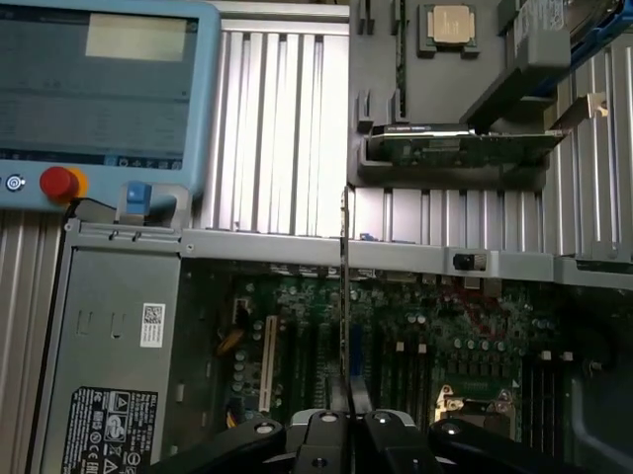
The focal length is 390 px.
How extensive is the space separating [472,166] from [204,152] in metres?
0.26

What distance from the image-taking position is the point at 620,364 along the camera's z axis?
12.44 inches

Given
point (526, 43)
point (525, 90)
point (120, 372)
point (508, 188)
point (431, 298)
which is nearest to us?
point (120, 372)

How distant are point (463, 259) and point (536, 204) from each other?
0.773 ft

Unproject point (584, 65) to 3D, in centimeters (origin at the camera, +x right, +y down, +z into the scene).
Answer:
(29.8, -19.6, 42.7)

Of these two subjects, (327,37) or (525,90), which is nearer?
(525,90)

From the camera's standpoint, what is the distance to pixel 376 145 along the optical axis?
35.3 centimetres

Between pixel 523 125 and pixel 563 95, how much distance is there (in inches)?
2.61

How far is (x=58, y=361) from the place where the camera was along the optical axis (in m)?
0.23

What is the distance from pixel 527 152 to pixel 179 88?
336 mm

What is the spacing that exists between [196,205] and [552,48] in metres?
0.33

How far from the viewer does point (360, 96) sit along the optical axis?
0.40 m

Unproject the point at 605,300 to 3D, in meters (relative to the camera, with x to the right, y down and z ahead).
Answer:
(0.232, 0.047, 0.308)

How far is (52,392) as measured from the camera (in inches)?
8.78

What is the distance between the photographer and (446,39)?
0.41 metres

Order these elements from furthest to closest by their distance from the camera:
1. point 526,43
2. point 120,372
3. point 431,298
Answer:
point 431,298 > point 526,43 > point 120,372

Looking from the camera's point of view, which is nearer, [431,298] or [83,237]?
[83,237]

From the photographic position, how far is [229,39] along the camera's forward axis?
42.7 cm

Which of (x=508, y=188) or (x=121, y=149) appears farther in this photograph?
(x=508, y=188)

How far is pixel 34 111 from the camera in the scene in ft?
1.26

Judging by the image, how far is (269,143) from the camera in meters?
0.41

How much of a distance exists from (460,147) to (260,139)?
20.1 cm

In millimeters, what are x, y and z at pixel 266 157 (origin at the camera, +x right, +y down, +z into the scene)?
(-52, -89, 410)
